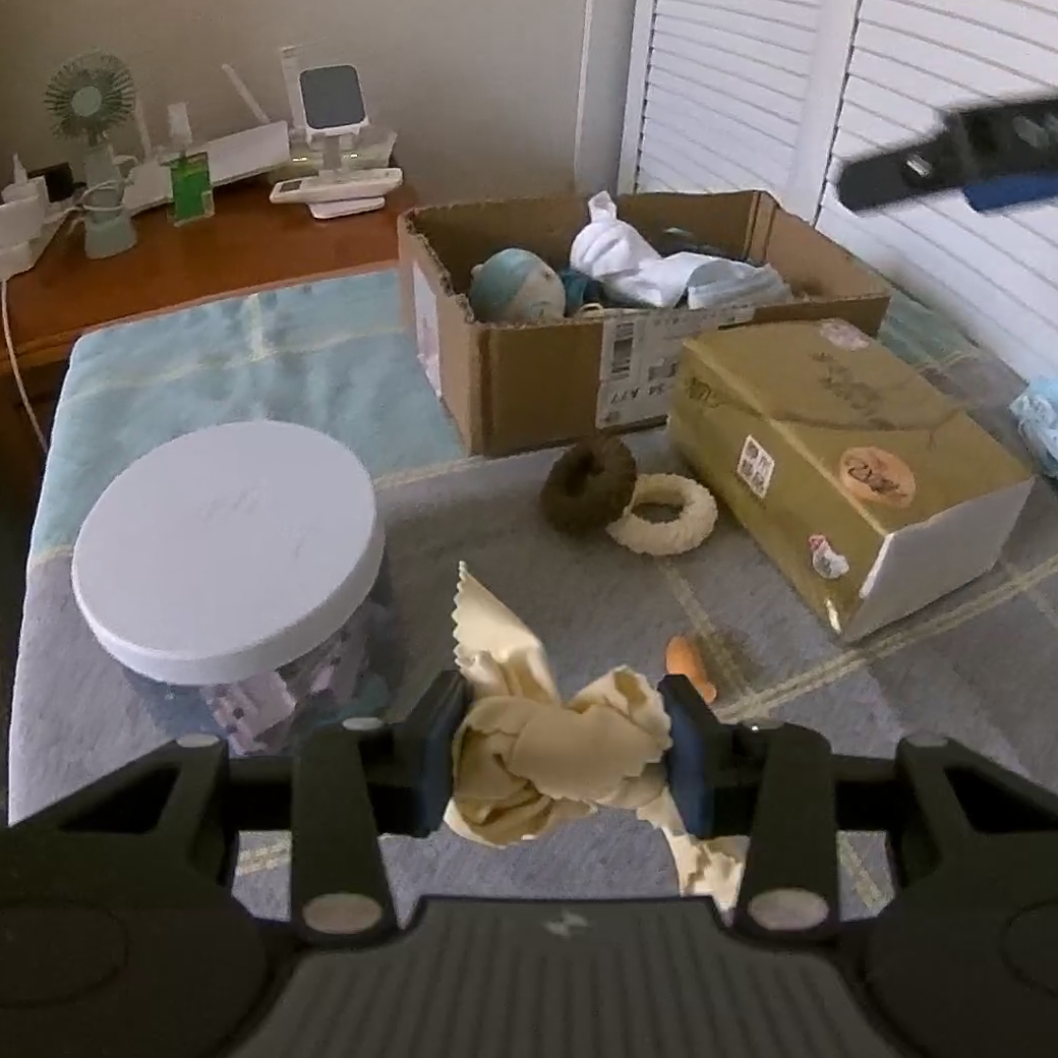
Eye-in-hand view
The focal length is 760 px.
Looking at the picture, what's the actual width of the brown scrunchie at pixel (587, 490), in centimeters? 4.2 cm
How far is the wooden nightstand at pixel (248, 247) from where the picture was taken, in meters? 0.636 m
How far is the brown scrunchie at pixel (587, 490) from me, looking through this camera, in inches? 11.7 in
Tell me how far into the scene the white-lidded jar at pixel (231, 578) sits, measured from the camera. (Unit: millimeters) 191 mm
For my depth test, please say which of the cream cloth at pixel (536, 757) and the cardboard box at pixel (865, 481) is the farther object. The cardboard box
